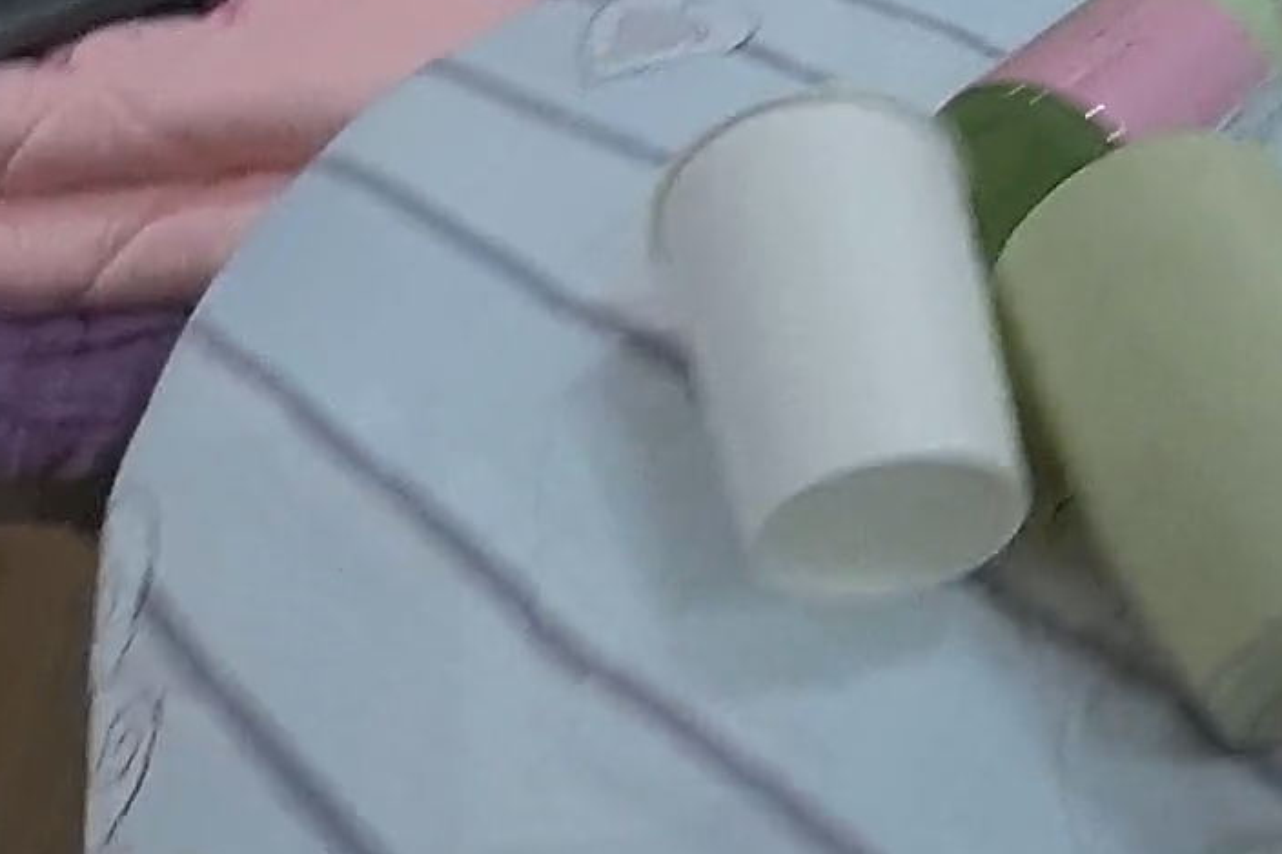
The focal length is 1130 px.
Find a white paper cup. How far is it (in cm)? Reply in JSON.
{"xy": [820, 243], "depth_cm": 20.6}
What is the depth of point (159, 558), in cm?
23.9
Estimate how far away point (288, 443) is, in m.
0.257
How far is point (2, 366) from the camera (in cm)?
82.1
